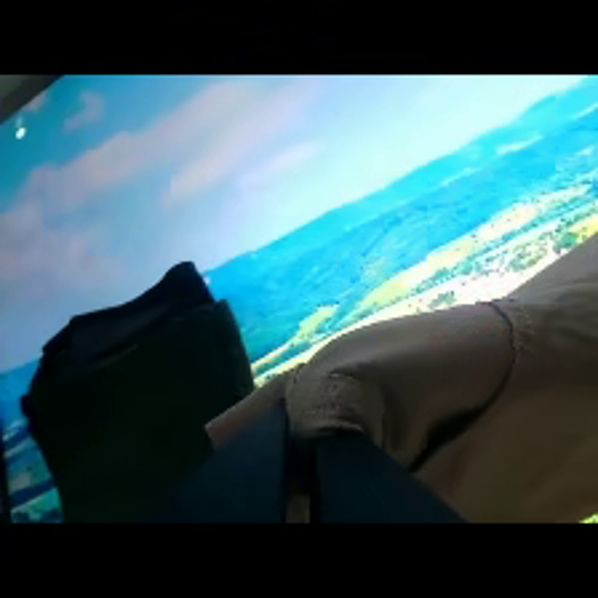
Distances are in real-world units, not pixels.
d(pixel 30,305, pixel 246,313):
36.3 centimetres
more distant of pixel 236,281 / pixel 30,305:
pixel 30,305
pixel 220,372 camera range:
66.0 centimetres
depth at pixel 455,134:
64.2 centimetres
lens-to-pixel 380,153 distance:
68.1 centimetres
Euclidean pixel 455,134–pixel 236,281:
28.5 centimetres
